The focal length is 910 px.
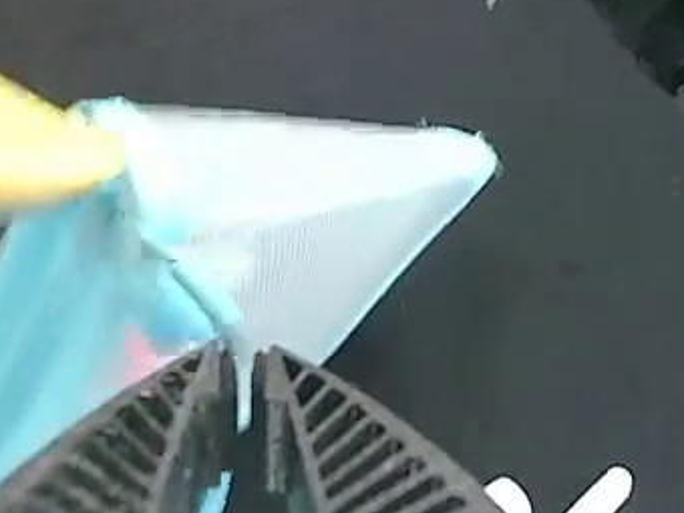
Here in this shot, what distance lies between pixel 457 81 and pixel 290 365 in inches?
12.89

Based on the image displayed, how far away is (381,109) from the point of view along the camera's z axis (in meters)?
0.417

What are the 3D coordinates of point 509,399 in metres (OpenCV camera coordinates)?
(0.071, 0.060, 0.390)

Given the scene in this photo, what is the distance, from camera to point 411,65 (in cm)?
43.1

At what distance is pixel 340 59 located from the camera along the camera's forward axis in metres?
0.419

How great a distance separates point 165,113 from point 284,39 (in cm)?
7.0

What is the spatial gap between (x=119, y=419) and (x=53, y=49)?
0.298 m

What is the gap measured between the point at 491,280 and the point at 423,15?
136 mm

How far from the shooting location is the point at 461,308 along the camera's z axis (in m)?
0.397

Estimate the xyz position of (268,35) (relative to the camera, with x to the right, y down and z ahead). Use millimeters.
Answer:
(-34, -101, 412)

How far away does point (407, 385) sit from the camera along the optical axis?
378 mm

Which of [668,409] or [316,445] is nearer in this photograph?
[316,445]

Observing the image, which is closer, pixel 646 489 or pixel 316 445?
pixel 316 445

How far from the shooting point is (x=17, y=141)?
130 mm

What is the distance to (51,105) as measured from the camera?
0.366m

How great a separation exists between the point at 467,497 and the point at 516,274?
1.045ft

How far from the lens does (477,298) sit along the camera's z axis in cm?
40.1

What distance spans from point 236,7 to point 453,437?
21.2 cm

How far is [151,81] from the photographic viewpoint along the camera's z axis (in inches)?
15.16

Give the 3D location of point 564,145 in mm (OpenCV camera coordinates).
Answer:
(107, -53, 442)
